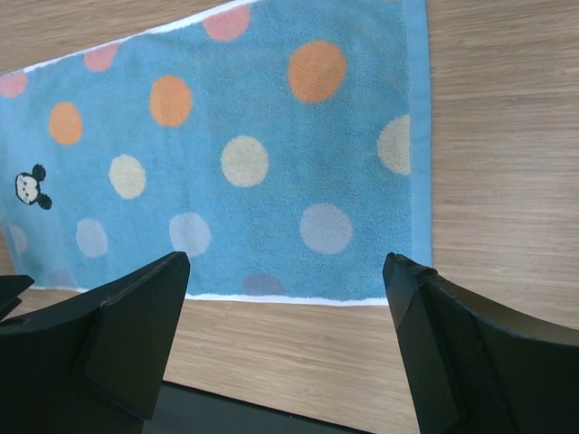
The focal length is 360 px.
Point x=251, y=49 has a depth from the camera of 282 millimetres.
The distance of point x=88, y=340 from point x=246, y=231 is about 246 millimetres.
The estimated depth of point x=88, y=340 from the camera is 77 millimetres.
Point x=548, y=396 lies at roughly 58 millimetres from the camera.
The real-world distance between point x=548, y=396 and point x=251, y=49 is approximately 287 millimetres.
Point x=530, y=217 and point x=463, y=38 are 130 millimetres apart.
Of point x=463, y=38 and point x=246, y=231, the lower depth value goes to point x=463, y=38.
In this image, the depth of point x=530, y=217 is roughly 244 millimetres.
